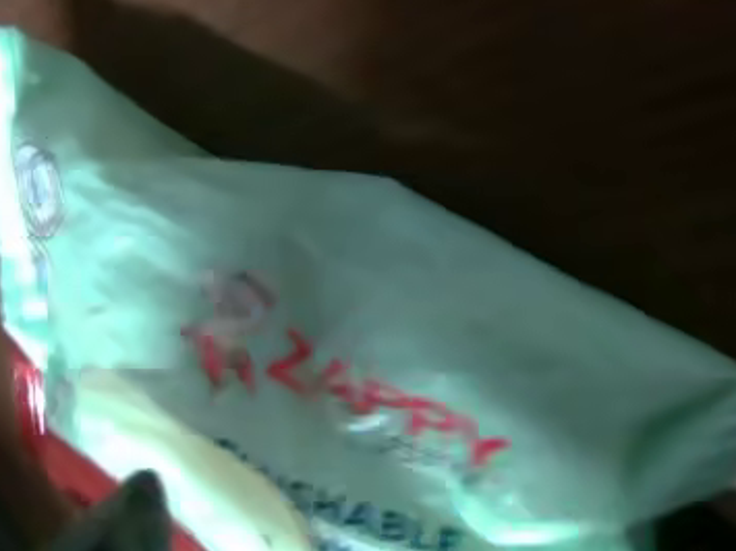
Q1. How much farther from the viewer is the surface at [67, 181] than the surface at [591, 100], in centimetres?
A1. 2.1

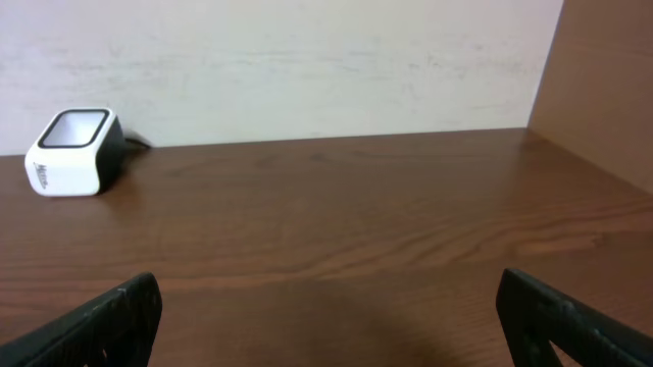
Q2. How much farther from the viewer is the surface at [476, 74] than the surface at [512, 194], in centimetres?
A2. 14.1

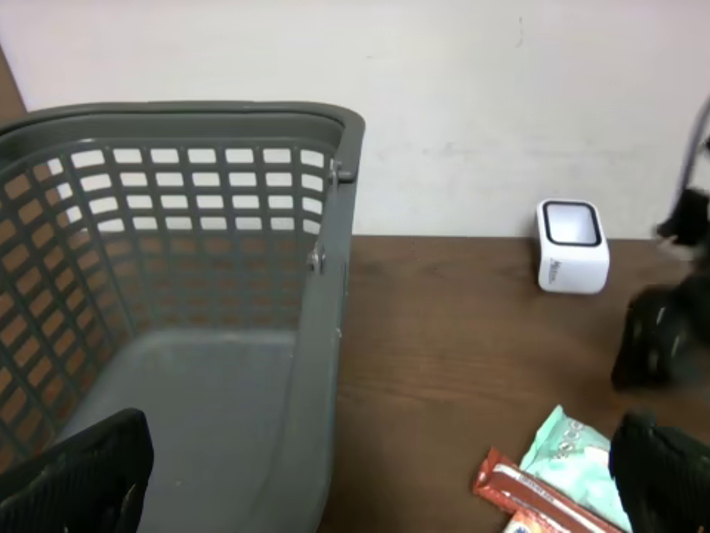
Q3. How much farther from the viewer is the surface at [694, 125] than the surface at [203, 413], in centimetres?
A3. 17.7

